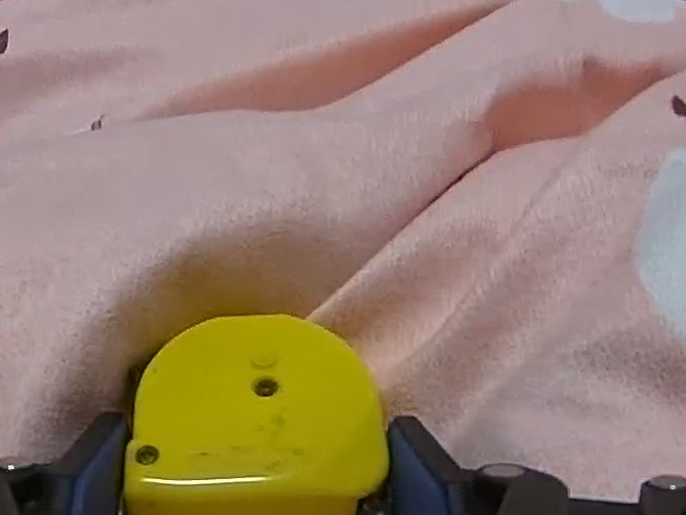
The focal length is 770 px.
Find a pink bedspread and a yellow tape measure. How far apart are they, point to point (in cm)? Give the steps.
Pink bedspread: pixel (561, 86), depth ≈ 21.1 cm
Yellow tape measure: pixel (259, 433), depth ≈ 12.2 cm
Offset across the image ≈ 11.8 cm
Depth offset = 21.1 - 12.2 = 8.9 cm
Distance = √(offset across the image² + depth offset²) = √(11.8² + 8.9²) = 14.8 cm
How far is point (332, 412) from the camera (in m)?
0.12
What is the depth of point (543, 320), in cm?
12.3
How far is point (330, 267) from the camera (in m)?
0.17
